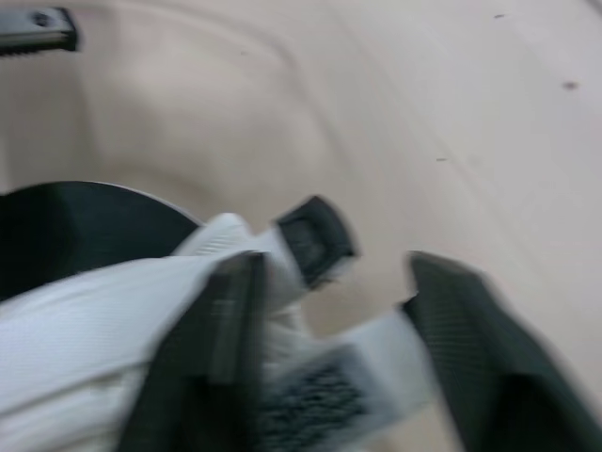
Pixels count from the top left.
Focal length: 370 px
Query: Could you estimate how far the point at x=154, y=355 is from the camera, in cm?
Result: about 6.4 centimetres
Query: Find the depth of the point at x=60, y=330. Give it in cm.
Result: about 8.2 centimetres
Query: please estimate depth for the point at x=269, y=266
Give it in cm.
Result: about 9.7 centimetres
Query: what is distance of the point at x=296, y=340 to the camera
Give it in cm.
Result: about 9.6 centimetres
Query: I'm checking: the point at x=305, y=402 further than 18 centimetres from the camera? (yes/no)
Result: no
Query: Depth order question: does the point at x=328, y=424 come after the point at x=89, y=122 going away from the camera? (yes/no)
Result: no
